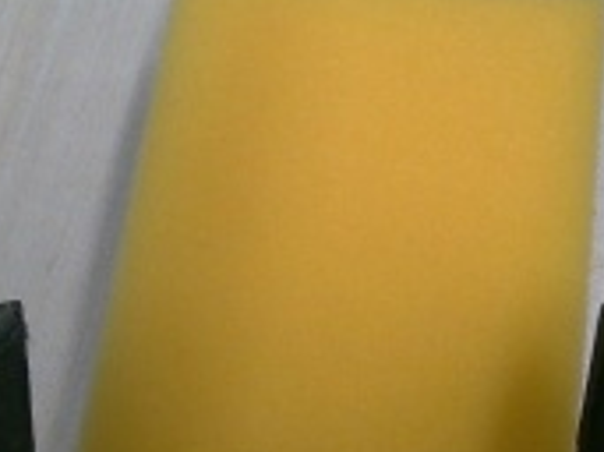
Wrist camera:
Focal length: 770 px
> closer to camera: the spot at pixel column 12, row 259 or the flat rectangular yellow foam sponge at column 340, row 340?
the flat rectangular yellow foam sponge at column 340, row 340
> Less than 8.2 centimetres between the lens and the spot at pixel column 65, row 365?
no
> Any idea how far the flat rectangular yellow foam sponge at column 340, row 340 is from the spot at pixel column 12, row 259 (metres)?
approx. 0.074 metres
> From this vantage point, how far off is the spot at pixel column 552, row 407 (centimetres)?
approx. 10.7 centimetres
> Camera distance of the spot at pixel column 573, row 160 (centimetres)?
approx. 12.3 centimetres
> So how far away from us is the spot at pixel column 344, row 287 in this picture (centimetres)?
approx. 11.4 centimetres
